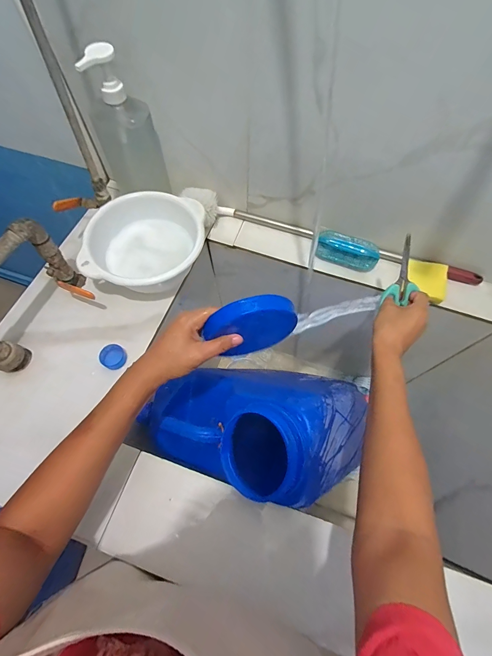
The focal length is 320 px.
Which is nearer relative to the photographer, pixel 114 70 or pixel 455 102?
pixel 455 102

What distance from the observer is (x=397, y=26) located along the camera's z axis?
37.2 cm

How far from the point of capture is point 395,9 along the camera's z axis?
36.1 cm

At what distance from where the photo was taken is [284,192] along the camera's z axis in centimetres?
60.2

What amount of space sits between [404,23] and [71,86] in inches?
20.88

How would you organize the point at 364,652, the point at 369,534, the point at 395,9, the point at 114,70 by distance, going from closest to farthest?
1. the point at 364,652
2. the point at 369,534
3. the point at 395,9
4. the point at 114,70

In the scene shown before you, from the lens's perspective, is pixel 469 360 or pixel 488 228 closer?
pixel 488 228

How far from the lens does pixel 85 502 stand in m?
0.35

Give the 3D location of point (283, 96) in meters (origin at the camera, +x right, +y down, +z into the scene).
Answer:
(0.055, -0.339, 0.471)

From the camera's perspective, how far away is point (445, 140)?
0.44m

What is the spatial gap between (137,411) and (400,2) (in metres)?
0.54

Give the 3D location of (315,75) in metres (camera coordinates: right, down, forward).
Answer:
(0.093, -0.339, 0.432)

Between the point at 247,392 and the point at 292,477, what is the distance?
0.445 feet

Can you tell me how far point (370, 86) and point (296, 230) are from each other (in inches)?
10.42

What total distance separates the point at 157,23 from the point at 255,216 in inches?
12.96

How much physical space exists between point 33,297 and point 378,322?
593mm

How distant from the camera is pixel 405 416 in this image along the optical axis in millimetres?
373

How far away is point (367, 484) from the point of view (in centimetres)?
34.7

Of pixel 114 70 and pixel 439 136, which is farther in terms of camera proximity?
pixel 114 70

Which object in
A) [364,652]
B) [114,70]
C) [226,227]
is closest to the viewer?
[364,652]

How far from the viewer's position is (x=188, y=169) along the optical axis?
0.61 metres

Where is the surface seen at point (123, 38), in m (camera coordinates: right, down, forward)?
(-0.179, -0.422, 0.468)

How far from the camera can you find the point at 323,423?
44.0cm
